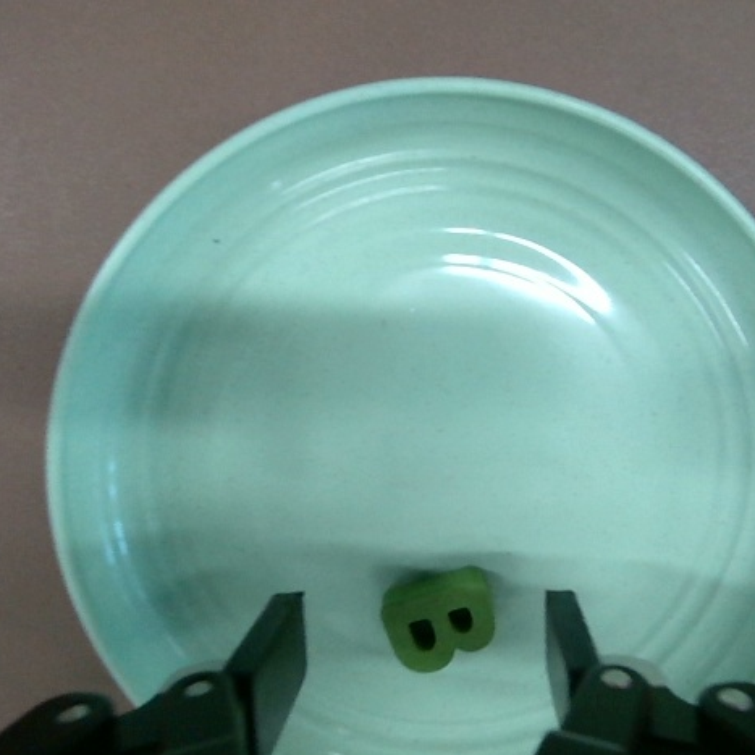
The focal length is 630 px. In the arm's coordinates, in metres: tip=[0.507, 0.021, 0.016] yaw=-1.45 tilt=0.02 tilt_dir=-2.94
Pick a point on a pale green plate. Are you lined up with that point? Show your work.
Pale green plate: pixel (445, 322)
Where the gripper would land: (424, 601)
Gap right in the image: about 0.006 m
Gap up in the image: about 0.077 m
Image right, in the arm's axes = (cos(yaw), sin(yaw)) = (cos(-1.45), sin(-1.45)) = (0.121, -0.993)
Image up, in the arm's axes = (-sin(yaw), cos(yaw)) = (0.993, 0.121)
Move = gap right * image right + gap up * image up = 0.006 * (0.121, -0.993) + 0.077 * (0.993, 0.121) = (0.077, 0.003) m
Goal = tip + move = (0.507, 0.021) + (0.077, 0.003) = (0.584, 0.024) m
Distance to move = sqrt(0.077^2 + 0.003^2) = 0.077 m
Lined up (within 0.02 m)? 0.077 >= 0.02, so no
